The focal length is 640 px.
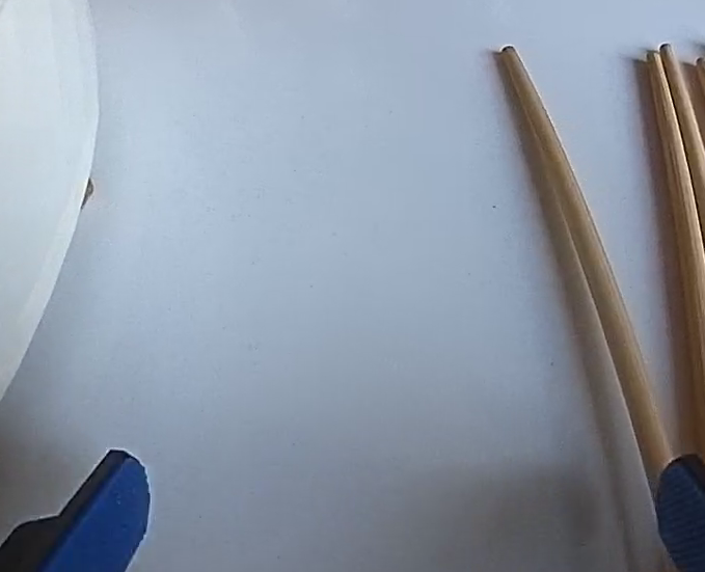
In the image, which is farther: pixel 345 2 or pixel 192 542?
pixel 345 2

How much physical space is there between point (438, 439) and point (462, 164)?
0.074m

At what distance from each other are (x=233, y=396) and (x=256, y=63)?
0.107m

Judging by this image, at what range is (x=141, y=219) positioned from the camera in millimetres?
173

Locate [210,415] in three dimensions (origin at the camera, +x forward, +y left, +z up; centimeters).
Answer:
(14.6, 3.4, -3.1)

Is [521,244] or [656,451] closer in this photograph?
[656,451]

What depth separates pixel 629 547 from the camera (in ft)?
0.395

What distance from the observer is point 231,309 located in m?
0.157

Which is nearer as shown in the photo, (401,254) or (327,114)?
(401,254)

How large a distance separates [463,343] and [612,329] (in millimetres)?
35

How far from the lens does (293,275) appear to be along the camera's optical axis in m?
0.159

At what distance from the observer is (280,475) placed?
0.453 ft

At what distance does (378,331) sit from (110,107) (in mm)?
120

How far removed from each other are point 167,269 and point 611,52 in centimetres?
14.8

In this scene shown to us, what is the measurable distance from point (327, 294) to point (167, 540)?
0.071m

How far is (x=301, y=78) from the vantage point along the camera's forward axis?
0.616 ft

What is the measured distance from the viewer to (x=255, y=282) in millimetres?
159

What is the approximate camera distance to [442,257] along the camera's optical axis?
0.156 meters

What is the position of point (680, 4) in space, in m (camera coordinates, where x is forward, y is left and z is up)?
(0.186, -0.114, 0.100)

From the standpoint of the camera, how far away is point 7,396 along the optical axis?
0.508ft

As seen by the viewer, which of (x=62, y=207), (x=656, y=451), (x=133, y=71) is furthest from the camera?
(x=133, y=71)

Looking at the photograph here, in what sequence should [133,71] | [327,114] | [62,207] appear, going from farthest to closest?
1. [133,71]
2. [327,114]
3. [62,207]

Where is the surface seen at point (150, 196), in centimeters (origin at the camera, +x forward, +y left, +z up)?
(17.6, 5.9, 2.5)
